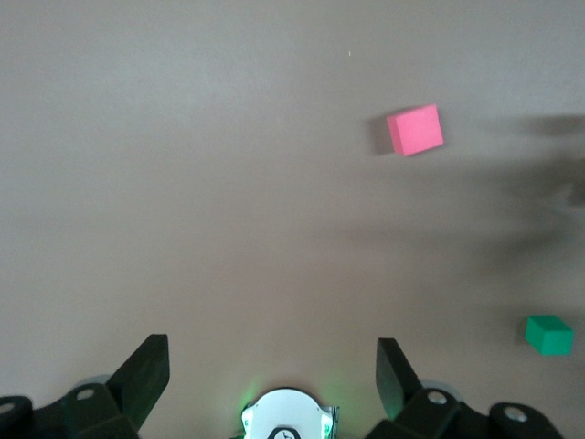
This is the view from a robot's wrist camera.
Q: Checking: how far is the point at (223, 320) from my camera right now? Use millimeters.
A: 687
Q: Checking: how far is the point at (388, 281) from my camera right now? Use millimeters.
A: 652
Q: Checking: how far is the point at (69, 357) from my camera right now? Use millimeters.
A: 725
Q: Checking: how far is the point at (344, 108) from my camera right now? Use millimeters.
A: 569
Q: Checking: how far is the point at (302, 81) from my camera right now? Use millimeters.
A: 559
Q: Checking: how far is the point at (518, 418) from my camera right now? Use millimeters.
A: 93
